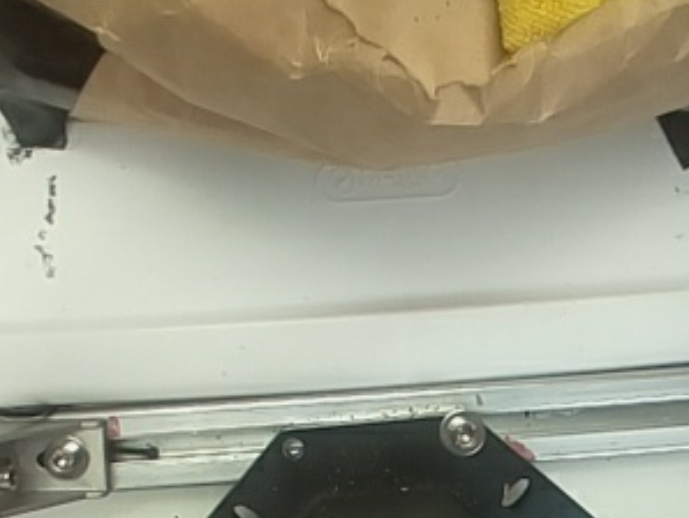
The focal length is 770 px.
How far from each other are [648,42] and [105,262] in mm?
176

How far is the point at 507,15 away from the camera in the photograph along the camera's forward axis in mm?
254

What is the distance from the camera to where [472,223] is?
0.264 meters

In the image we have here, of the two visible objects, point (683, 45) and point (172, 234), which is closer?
point (683, 45)

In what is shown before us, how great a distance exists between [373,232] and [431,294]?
0.094 ft

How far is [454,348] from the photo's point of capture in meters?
0.257

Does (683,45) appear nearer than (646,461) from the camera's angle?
Yes

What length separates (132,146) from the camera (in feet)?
0.854

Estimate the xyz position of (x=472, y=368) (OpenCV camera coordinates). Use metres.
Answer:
(0.043, 0.036, 0.256)

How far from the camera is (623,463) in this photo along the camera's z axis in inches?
10.11

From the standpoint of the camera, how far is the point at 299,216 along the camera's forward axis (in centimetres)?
26.1

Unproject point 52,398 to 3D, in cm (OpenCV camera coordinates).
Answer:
(-9.8, 4.6, 24.7)

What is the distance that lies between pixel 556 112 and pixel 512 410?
4.83 inches

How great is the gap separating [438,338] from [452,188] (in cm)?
5.1

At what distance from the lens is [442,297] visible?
0.260 m

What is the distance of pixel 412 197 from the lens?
10.39 inches

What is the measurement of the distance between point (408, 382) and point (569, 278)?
0.216 ft

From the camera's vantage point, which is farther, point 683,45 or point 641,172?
point 641,172

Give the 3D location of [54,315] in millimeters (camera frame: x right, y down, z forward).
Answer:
(-97, 18, 251)

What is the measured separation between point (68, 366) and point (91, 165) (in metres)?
0.069

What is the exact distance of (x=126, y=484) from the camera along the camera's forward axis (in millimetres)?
245
